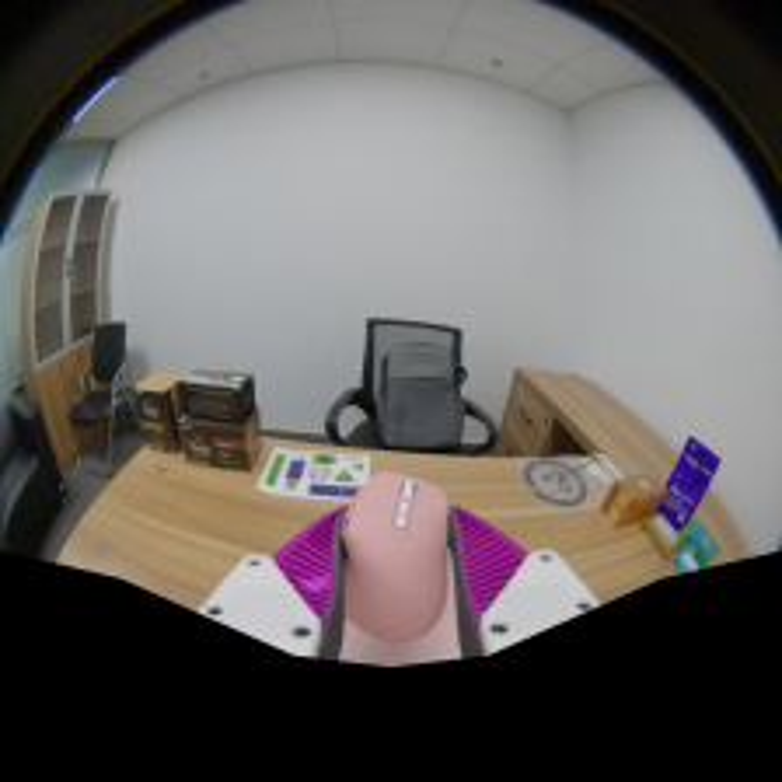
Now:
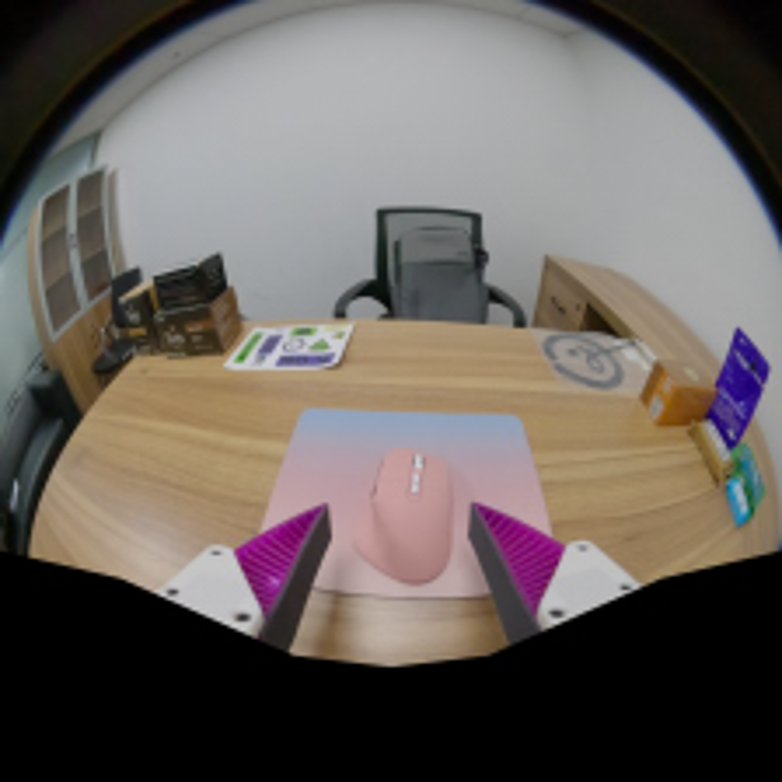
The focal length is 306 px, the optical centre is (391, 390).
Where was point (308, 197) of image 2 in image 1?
[299, 292]
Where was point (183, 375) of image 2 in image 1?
[212, 487]
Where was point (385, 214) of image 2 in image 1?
[375, 324]
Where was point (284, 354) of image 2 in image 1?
[314, 482]
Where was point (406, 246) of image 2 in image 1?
[394, 361]
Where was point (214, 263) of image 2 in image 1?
[248, 387]
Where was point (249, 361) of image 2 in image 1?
[280, 485]
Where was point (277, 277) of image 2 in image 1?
[259, 367]
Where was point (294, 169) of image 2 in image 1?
[289, 260]
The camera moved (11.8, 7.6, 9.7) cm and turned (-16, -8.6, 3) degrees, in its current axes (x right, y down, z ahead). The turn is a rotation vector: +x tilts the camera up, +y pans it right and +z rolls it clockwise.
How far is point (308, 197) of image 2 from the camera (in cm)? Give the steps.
Same point in image 1: (299, 292)
Lens distortion: too large to triangulate
Depth ≈ 134.7 cm
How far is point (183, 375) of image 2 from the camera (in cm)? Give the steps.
Same point in image 1: (212, 487)
Lens distortion: too large to triangulate
Depth ≈ 43.7 cm
